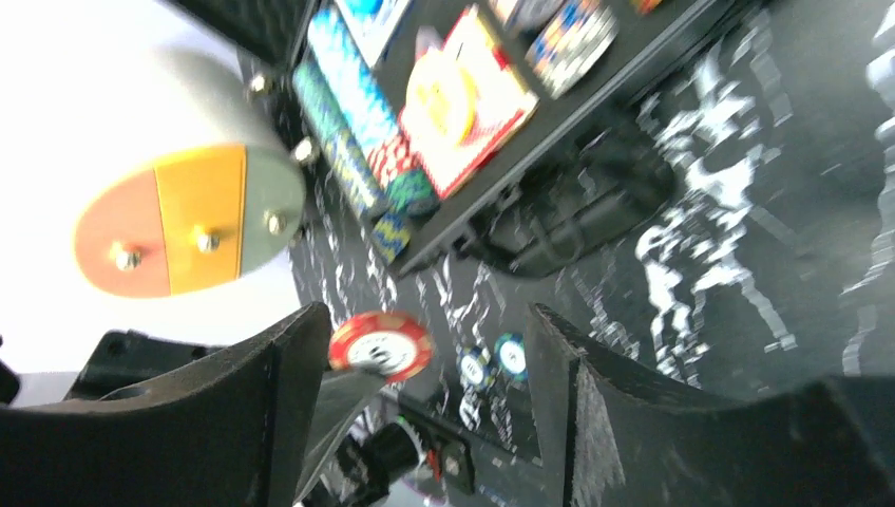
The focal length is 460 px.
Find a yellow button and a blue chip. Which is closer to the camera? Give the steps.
Yellow button: at (200, 174), depth ≈ 42.7 cm
Blue chip: at (511, 348), depth ≈ 37.9 cm
Comparison: 37.9 < 42.7
Closer: blue chip
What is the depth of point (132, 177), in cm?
39.0
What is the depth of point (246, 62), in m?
0.612
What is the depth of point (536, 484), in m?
0.412
